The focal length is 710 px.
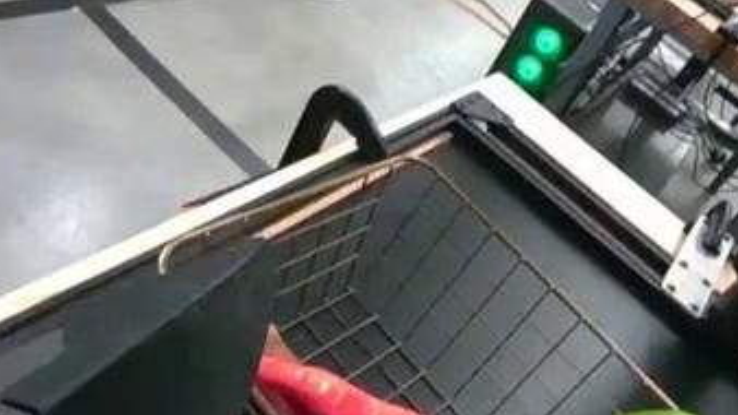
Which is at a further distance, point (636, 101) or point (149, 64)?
point (636, 101)

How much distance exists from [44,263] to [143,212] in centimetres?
23.2

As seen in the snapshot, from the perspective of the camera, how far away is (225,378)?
0.10 meters

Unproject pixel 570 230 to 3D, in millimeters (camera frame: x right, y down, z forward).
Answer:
(216, 25, 736)

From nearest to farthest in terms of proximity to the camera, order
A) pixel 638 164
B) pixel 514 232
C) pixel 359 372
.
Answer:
pixel 359 372, pixel 514 232, pixel 638 164

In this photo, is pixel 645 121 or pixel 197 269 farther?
pixel 645 121

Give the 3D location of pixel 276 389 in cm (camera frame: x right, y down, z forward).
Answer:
(-5.2, 10.7, 43.9)

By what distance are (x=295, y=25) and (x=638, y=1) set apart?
1.24 m

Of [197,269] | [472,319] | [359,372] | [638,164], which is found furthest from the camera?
[638,164]

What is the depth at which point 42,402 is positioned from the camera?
0.07m

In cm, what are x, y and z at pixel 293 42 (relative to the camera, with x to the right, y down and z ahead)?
(-24.1, -54.3, 234.7)

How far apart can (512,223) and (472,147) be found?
4.25 inches

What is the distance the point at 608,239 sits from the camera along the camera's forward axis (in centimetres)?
73.0

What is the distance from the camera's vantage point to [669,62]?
106.93 inches

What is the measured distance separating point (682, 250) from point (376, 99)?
1.61 meters

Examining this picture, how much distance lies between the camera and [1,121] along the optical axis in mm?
1711

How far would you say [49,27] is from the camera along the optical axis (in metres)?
1.98

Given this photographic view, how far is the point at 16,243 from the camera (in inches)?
59.80

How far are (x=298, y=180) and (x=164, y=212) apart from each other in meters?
1.14

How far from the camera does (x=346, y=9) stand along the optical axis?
261.1 centimetres

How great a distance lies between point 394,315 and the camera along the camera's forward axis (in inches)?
22.61

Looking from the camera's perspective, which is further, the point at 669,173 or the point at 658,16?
the point at 669,173

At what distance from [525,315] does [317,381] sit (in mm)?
239
